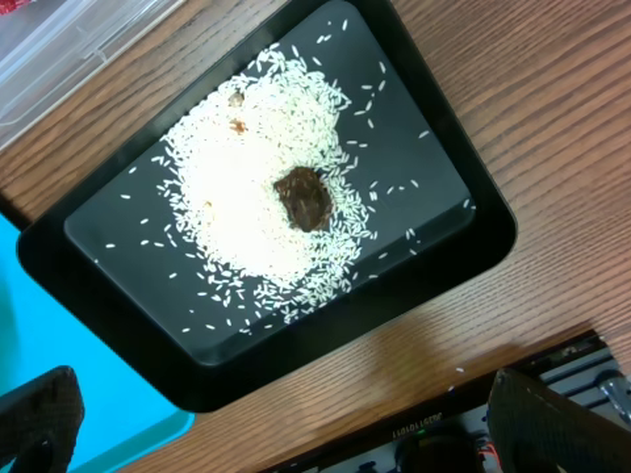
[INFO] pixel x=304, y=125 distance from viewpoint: 26.4 cm.
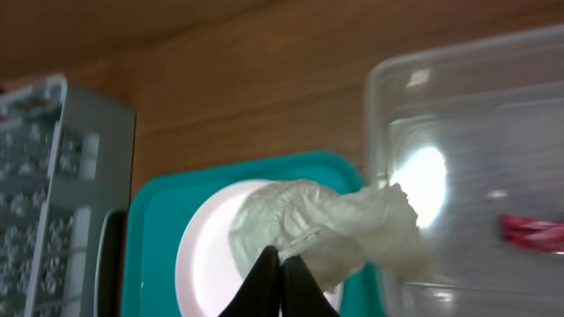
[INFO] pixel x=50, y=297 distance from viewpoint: 30.5 cm.
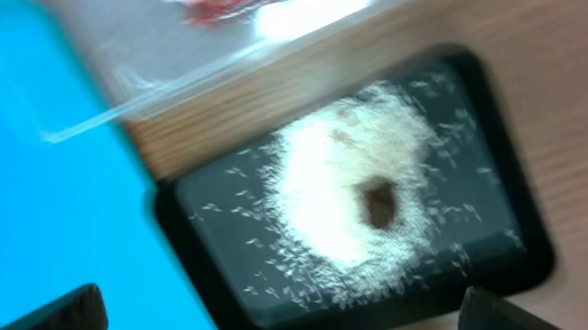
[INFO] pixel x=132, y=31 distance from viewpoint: 30.3 cm.
